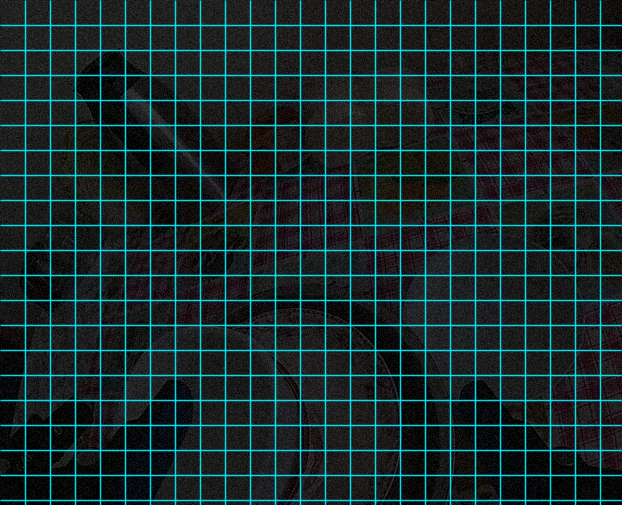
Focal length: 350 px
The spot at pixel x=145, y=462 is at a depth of 72 millimetres.
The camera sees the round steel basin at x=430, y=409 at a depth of 161 millimetres.
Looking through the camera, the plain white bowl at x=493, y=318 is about 208 millimetres away.
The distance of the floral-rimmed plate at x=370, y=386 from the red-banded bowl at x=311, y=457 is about 73 millimetres.
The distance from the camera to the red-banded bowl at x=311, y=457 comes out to 141 millimetres.
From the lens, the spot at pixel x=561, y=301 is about 173 millimetres away.
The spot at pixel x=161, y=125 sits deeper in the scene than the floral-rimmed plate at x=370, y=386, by 188 millimetres.
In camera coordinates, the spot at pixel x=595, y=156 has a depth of 258 millimetres.
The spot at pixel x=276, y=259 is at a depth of 362 millimetres.
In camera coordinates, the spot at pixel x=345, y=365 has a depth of 223 millimetres.
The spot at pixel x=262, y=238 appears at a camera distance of 391 millimetres.
